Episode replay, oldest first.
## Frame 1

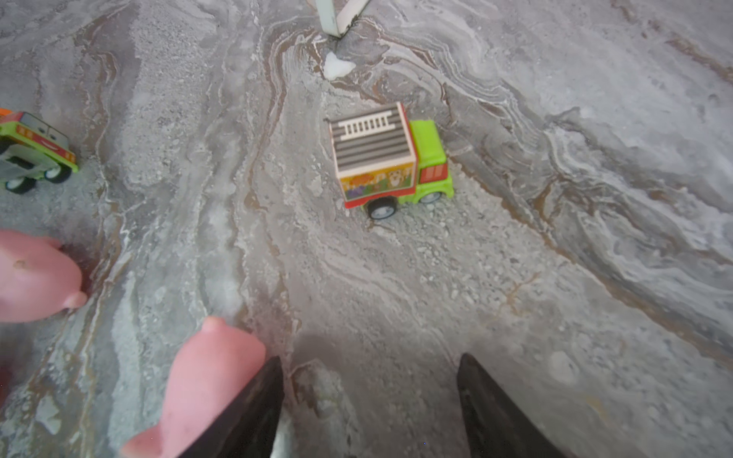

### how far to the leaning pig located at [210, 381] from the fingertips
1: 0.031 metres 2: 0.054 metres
2

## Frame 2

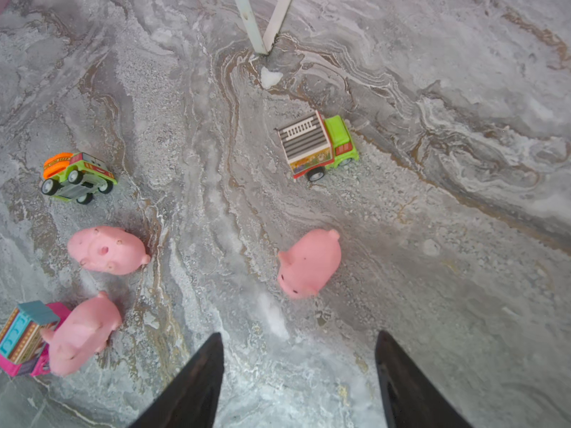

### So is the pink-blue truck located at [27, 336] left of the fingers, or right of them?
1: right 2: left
2

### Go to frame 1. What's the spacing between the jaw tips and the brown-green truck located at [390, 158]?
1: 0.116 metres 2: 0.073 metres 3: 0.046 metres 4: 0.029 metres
2

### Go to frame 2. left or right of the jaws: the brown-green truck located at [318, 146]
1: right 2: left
1

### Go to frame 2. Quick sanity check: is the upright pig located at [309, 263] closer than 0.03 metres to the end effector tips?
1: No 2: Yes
1

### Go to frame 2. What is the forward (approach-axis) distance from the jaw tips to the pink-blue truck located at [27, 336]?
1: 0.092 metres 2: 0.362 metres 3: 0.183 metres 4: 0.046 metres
4

